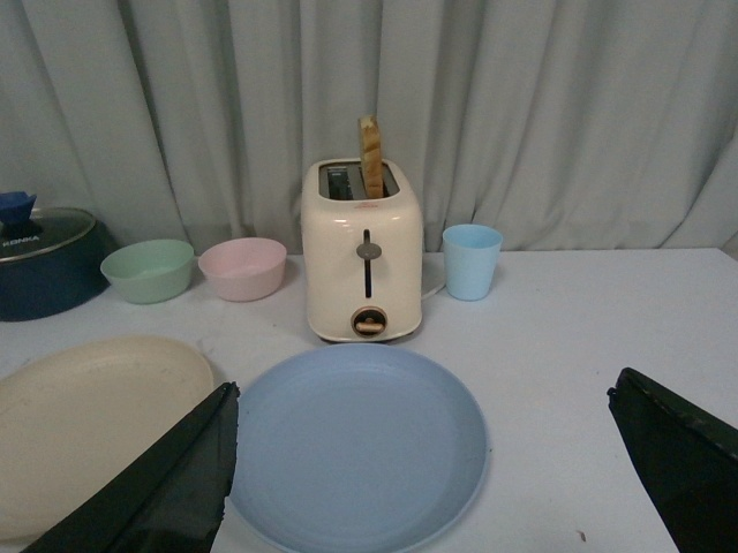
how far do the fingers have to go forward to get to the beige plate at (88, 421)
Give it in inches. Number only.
8.9
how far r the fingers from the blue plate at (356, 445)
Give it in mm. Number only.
325
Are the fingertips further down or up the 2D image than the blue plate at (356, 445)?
up
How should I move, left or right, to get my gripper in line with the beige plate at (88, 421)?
left
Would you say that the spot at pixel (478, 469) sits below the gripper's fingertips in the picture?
yes
